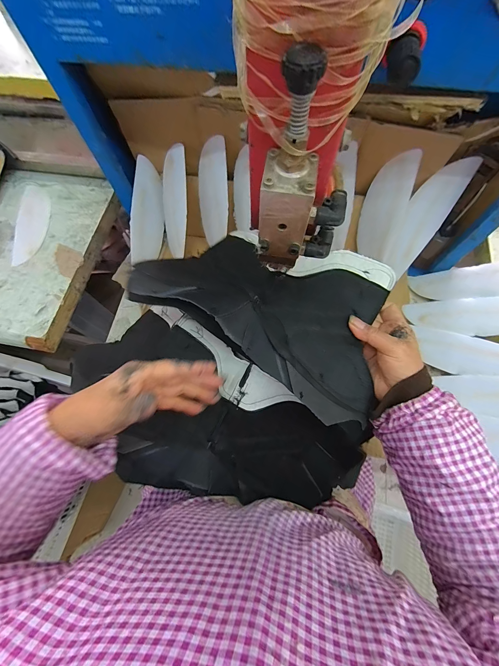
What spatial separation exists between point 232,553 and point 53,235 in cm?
66.2

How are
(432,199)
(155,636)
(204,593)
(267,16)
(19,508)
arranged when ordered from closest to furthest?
(267,16) → (155,636) → (204,593) → (19,508) → (432,199)

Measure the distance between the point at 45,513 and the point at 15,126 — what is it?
0.933m

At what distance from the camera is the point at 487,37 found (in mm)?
246

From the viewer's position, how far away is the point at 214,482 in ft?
1.163

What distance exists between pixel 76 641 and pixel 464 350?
0.587 meters

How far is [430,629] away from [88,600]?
246 millimetres

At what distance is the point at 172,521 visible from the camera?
285 mm

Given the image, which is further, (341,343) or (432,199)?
(432,199)

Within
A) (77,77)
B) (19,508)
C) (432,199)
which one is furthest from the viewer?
(432,199)

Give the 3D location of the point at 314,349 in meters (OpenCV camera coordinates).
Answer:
(0.074, 0.019, 0.314)

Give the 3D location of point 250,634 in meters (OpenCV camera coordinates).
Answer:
(0.000, 0.180, 0.163)

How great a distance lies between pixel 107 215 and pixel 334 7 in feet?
2.076

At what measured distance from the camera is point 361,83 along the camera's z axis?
0.139 meters

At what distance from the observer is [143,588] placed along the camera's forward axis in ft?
0.664

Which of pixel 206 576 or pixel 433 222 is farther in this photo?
pixel 433 222

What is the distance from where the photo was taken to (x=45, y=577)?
228 millimetres

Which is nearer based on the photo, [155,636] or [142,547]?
[155,636]

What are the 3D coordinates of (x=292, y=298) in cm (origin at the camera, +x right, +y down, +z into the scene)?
(5.2, -4.1, 32.6)

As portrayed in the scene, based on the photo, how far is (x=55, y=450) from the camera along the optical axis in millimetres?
244

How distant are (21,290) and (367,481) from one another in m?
0.800

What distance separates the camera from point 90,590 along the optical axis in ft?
0.658

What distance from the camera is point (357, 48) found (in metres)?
0.124
